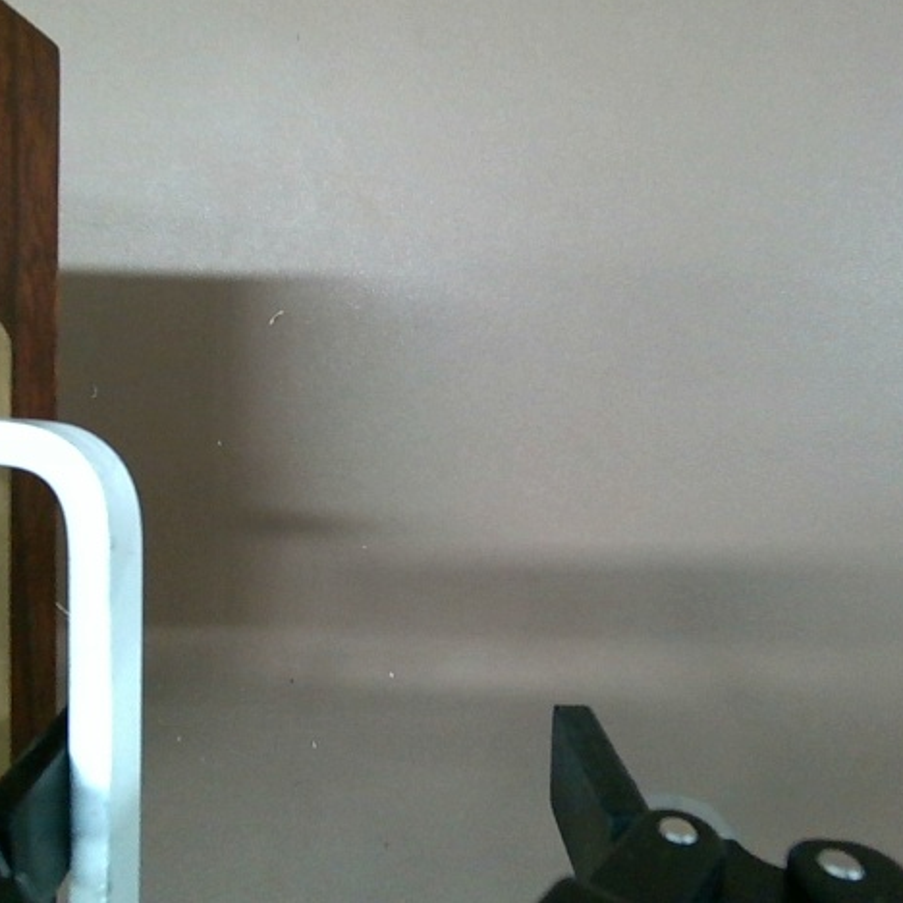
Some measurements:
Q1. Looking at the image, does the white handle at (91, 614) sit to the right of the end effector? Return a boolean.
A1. false

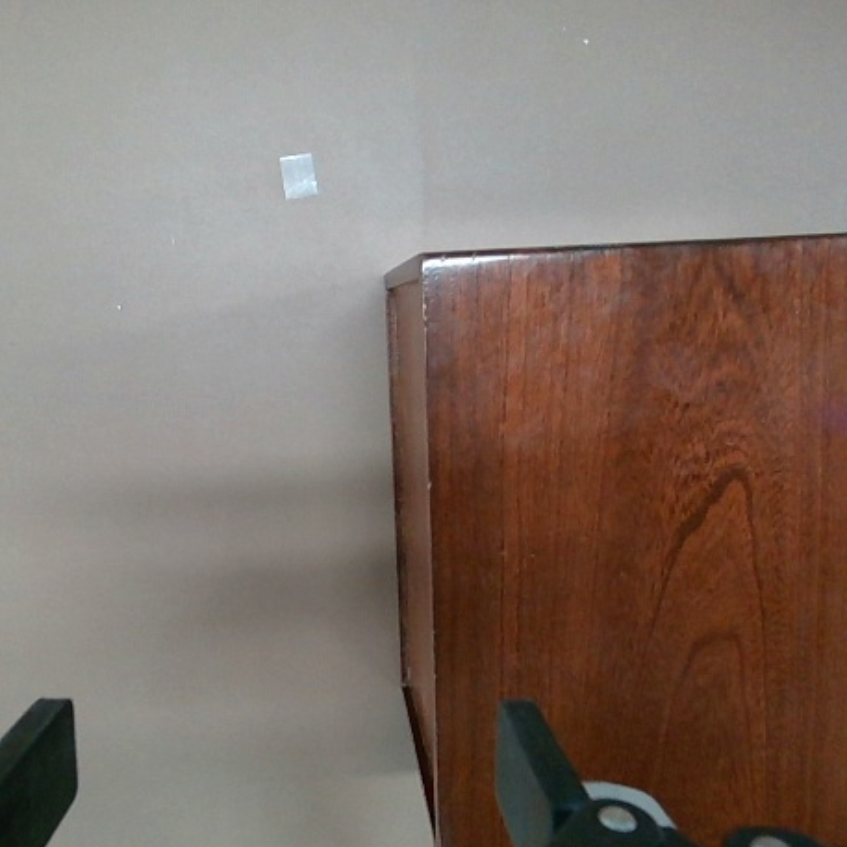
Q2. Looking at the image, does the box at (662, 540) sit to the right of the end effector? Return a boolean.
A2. true

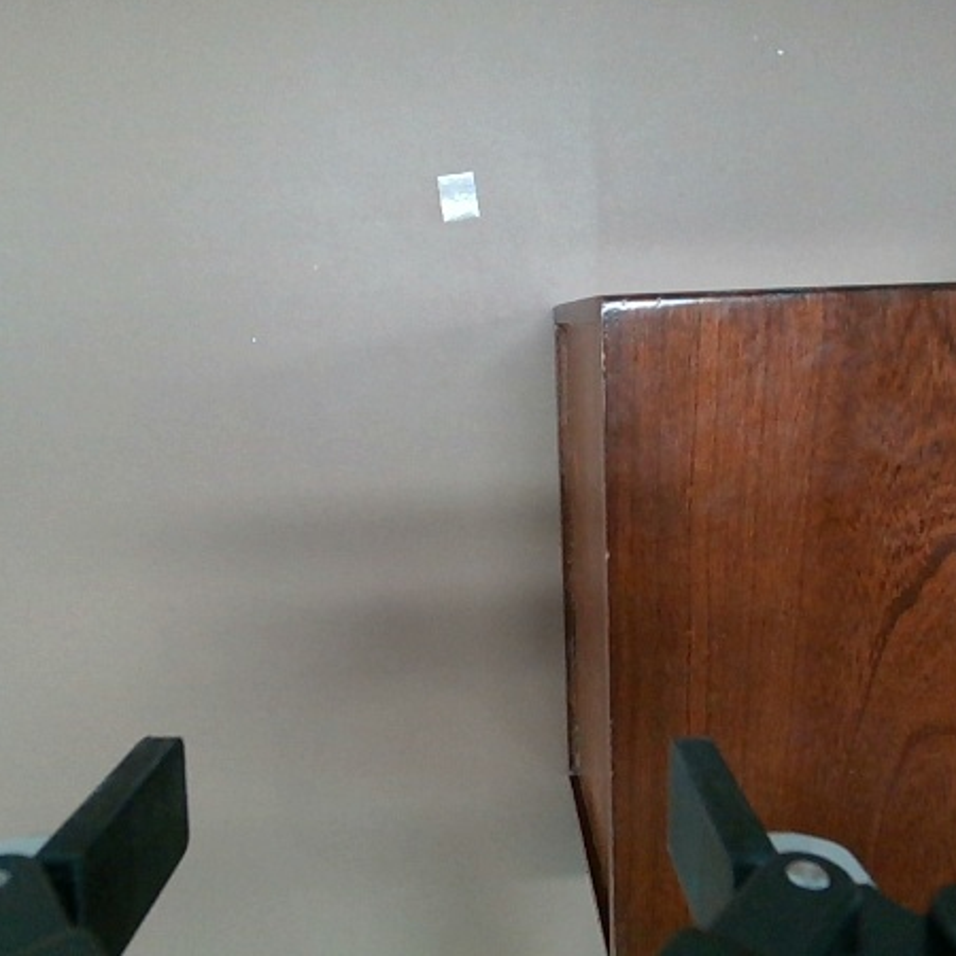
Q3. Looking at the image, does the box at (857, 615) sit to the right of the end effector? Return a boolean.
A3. true

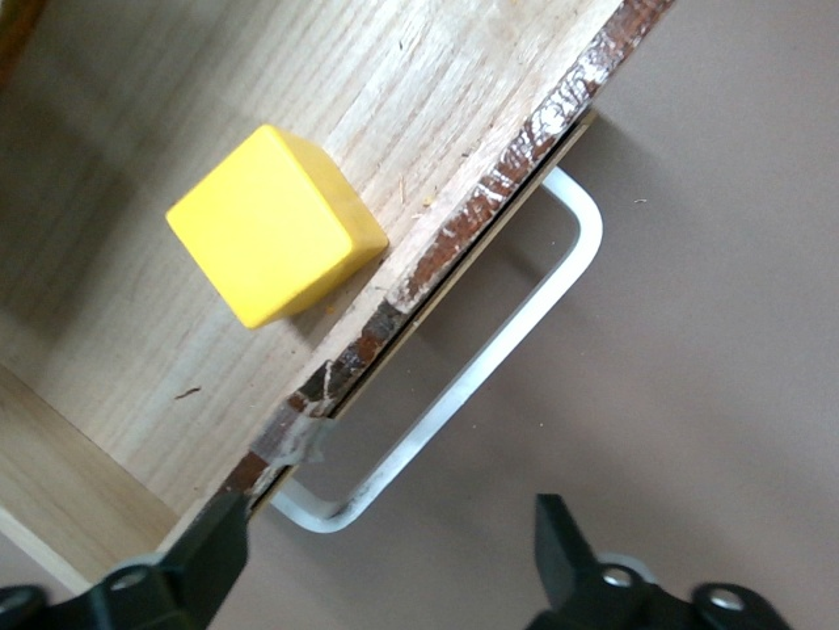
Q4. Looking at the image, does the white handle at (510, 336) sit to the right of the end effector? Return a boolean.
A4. true

